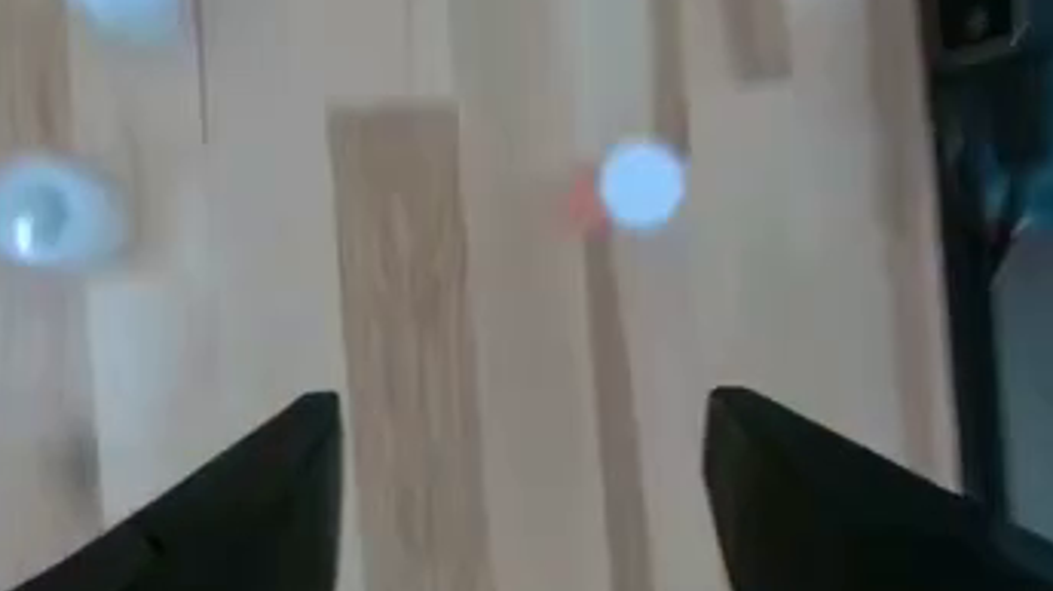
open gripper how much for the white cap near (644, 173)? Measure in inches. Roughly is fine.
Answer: 1 in
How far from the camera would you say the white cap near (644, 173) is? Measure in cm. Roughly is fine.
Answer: 31 cm
